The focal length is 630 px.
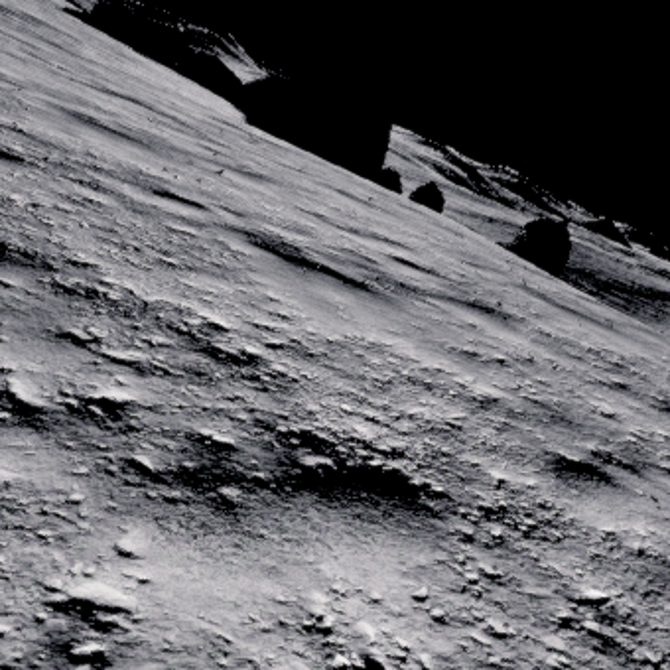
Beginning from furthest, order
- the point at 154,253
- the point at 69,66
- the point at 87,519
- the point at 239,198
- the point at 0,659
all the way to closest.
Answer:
the point at 69,66, the point at 239,198, the point at 154,253, the point at 87,519, the point at 0,659

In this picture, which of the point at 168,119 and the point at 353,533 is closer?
the point at 353,533

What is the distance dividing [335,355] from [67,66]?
11.9 meters

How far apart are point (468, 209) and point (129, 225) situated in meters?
72.1

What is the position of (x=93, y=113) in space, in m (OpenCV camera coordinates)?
(-2.81, -2.56, 8.74)

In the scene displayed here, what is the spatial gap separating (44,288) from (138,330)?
450 millimetres

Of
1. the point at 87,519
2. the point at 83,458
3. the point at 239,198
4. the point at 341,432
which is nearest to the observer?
the point at 87,519

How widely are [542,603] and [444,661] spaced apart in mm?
504

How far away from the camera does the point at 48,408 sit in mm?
2087

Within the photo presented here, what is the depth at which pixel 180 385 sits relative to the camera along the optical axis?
8.22ft

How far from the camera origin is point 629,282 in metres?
66.3

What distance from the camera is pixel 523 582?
1.88 metres

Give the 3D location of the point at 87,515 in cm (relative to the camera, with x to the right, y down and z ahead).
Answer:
(-62, 47, 166)

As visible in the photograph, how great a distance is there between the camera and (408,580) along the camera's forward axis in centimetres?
174

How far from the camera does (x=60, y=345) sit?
99.3 inches

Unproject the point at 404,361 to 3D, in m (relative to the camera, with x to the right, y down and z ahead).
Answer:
(0.41, 0.17, 3.64)

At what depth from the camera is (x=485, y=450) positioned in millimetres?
2795

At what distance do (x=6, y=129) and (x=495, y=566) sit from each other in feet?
18.5

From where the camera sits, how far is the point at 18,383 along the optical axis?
2183 mm

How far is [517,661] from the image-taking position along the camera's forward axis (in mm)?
1529

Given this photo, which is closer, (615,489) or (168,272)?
(615,489)

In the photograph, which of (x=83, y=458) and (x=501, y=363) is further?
(x=501, y=363)

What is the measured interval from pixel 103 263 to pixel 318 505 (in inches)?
83.5
